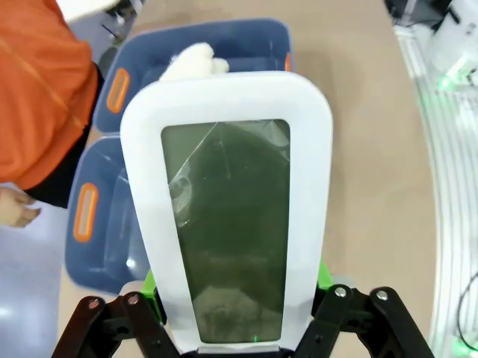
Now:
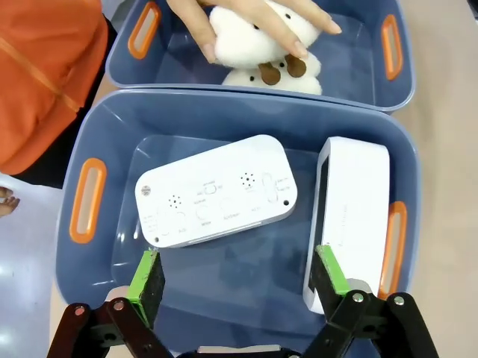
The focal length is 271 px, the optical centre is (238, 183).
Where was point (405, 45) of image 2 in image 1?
hidden
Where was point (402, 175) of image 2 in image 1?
hidden
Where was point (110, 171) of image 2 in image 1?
[100, 193]
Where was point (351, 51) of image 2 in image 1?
hidden
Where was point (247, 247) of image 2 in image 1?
hidden
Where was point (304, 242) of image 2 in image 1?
hidden
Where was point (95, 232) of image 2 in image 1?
[92, 234]
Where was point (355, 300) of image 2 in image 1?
on the gripper
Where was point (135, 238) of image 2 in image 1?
[120, 240]
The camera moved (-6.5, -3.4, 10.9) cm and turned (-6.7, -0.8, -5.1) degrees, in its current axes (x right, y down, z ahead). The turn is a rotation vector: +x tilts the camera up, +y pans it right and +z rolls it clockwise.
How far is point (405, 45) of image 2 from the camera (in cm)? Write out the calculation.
Match in image 1: hidden, so can't triangulate
Depth by eye ≈ 18.8 cm
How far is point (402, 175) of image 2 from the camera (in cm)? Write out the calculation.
Match in image 1: hidden, so can't triangulate
Depth by eye ≈ 18.6 cm
